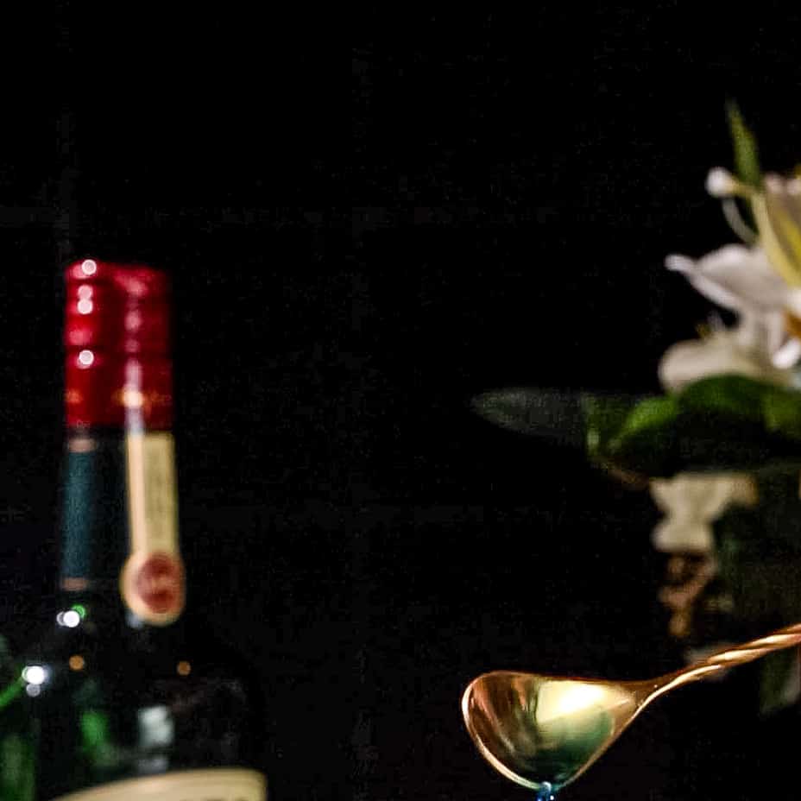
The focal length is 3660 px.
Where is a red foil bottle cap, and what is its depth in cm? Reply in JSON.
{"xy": [116, 347], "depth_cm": 98.5}
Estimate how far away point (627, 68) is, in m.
1.084
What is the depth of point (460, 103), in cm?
108.3
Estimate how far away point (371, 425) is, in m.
1.087
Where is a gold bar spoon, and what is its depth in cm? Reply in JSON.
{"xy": [604, 706], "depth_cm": 78.2}
